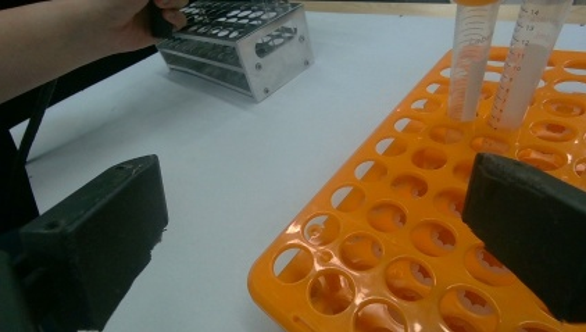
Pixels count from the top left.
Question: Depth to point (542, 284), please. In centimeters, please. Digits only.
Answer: 6.6

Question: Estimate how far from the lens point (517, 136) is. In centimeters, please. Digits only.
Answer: 15.8

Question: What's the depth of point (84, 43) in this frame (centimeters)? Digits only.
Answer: 31.1

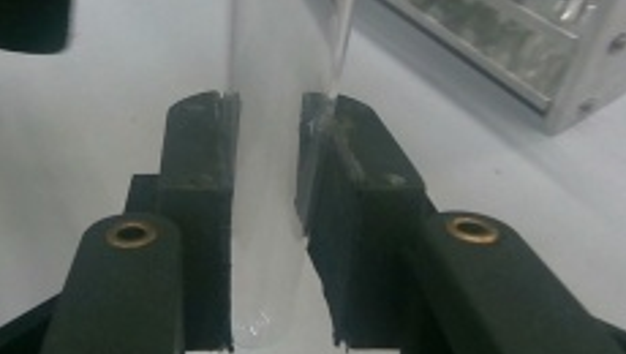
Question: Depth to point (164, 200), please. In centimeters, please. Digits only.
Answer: 7.8

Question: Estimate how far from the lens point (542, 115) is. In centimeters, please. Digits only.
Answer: 25.8

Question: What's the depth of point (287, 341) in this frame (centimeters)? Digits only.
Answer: 19.3

